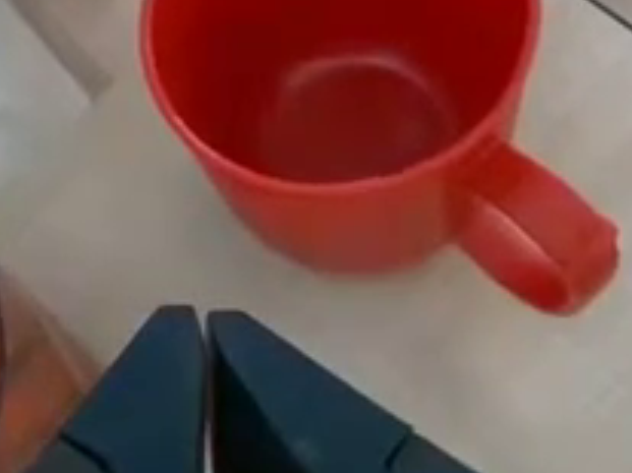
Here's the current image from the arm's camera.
hey which is further back, pixel [132, 209] or pixel [90, 4] pixel [90, 4]
hey which is further back, pixel [584, 108] or pixel [105, 410] pixel [584, 108]
Distance between pixel [596, 178] and pixel [319, 331] please
In millimetres, please. About 89 mm.
Looking at this photo, what's the depth of pixel [596, 178], in millimetres? Its depth is about 297 mm.
If I'm looking through this camera, how far away is pixel [297, 25], in millimetres? Around 286 mm.
600 mm — is pixel [319, 331] closer than that to the camera? (yes/no) Yes.
